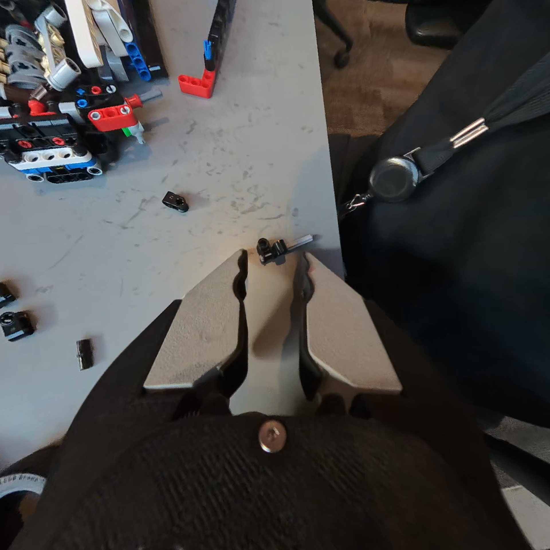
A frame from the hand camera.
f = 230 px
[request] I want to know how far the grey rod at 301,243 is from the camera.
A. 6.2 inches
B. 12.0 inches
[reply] A
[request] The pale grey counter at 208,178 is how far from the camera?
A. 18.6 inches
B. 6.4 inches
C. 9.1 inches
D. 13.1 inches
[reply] B
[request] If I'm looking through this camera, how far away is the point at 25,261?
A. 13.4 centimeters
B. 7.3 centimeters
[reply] A
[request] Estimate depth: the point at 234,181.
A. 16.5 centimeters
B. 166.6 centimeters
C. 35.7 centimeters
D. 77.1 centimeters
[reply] A
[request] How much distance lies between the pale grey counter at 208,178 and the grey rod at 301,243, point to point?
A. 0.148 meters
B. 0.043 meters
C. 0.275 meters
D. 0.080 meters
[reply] D
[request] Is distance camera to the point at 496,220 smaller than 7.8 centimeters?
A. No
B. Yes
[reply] A
